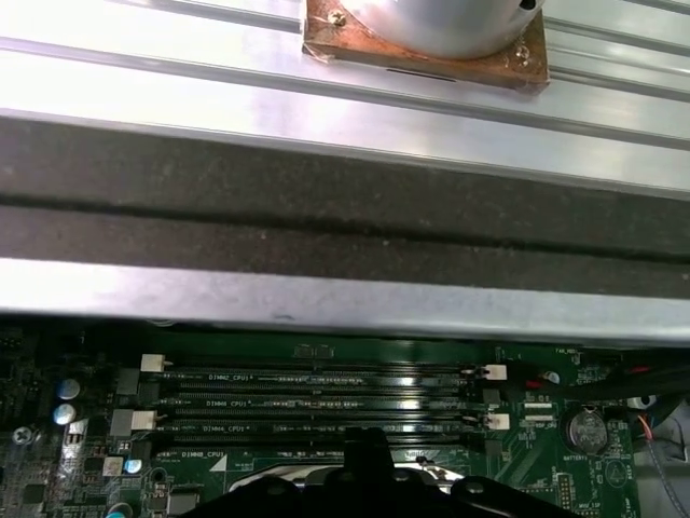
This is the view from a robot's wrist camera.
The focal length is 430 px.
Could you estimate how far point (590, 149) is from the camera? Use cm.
27.9 centimeters
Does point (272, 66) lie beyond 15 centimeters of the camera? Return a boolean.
True
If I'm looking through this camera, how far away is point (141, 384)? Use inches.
6.1 inches
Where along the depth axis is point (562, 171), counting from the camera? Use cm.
27.1 centimeters
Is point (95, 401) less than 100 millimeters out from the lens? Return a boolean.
False
